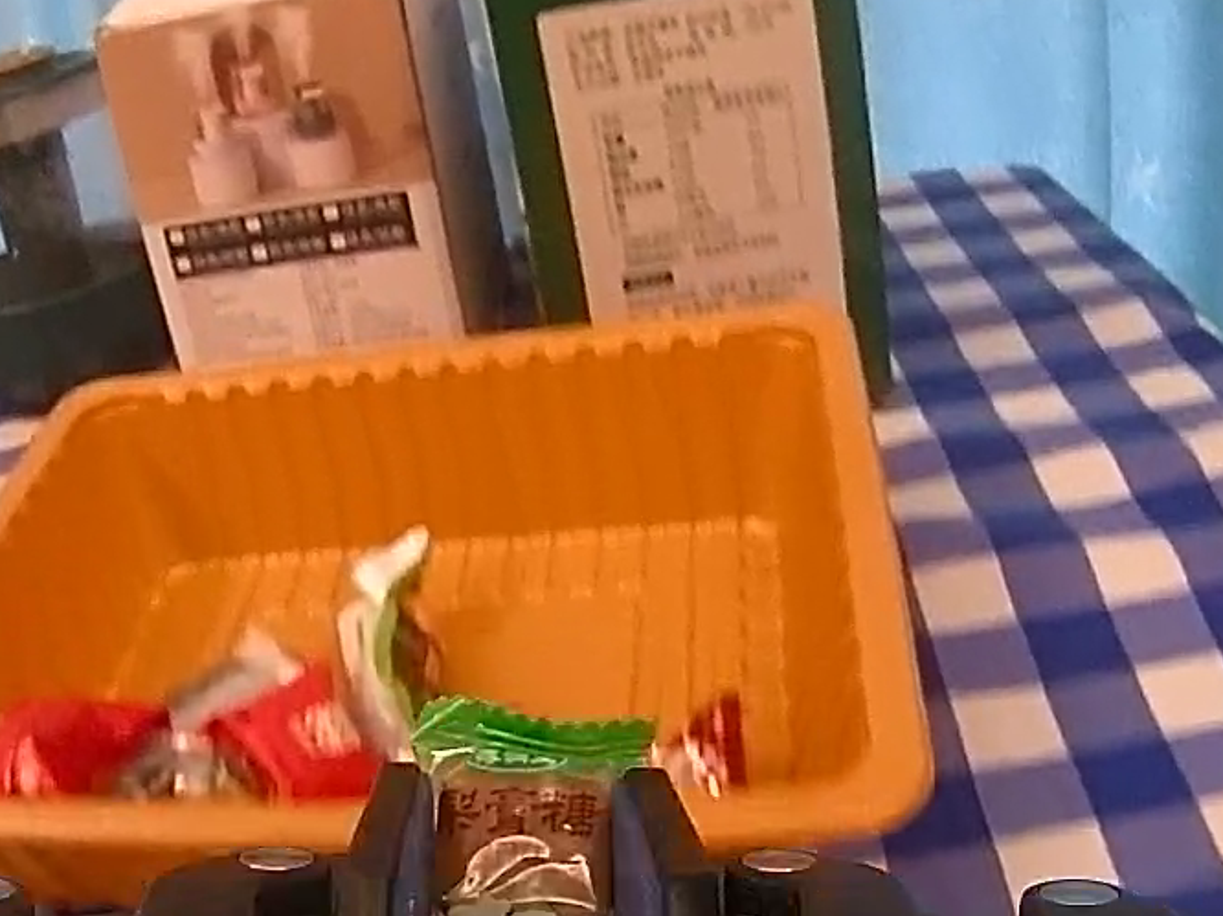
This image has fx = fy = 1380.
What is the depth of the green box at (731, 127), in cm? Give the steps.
Physical span ≈ 12.4 cm
Edges: (513, 153), (867, 112)
Span in pixels = sqrt((867 - 513)^2 + (153 - 112)^2) = 356 px
Distance = focal length * physical span / span in pixels = 1380 * 12.4 / 356 = 48.1 cm
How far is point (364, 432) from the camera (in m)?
0.46
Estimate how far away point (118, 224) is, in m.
0.65
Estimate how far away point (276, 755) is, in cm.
34.4
